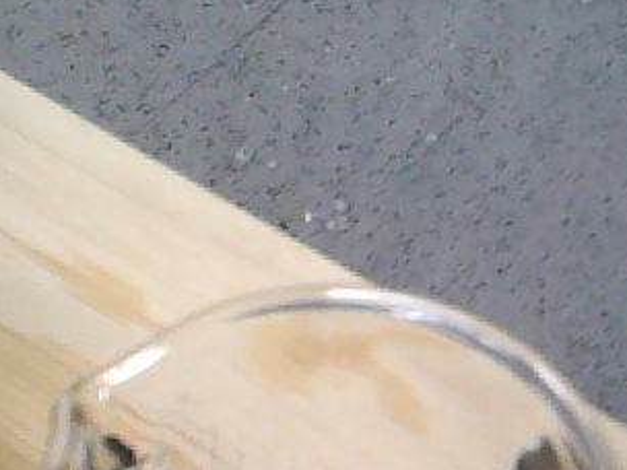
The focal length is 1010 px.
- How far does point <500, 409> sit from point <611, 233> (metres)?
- 0.25 metres
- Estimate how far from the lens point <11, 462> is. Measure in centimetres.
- 24 centimetres
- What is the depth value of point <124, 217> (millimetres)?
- 286 millimetres
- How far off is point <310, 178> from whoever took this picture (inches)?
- 13 inches
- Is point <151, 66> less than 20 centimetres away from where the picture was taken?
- No
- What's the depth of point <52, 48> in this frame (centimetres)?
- 35 centimetres
